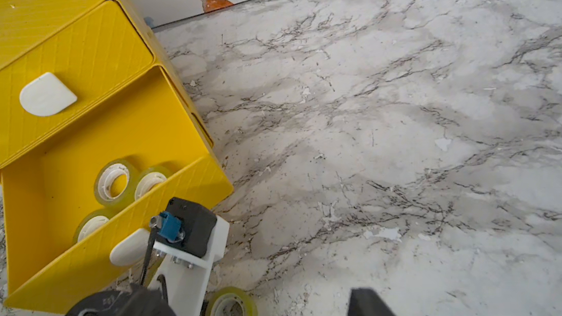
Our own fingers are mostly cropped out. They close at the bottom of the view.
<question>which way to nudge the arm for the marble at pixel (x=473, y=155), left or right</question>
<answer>Hmm, right.</answer>
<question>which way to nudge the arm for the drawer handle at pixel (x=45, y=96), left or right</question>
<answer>Hmm, left.</answer>
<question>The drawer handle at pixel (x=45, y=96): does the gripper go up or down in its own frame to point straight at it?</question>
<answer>You'd move down.</answer>
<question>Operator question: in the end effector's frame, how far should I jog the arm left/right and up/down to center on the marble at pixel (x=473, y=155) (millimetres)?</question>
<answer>The gripper should go 223 millimetres right and 96 millimetres down.</answer>
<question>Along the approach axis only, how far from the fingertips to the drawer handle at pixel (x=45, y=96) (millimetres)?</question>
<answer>Around 201 millimetres to go.</answer>
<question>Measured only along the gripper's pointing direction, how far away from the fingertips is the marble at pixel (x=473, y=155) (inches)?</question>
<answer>Around 9.0 inches to go.</answer>
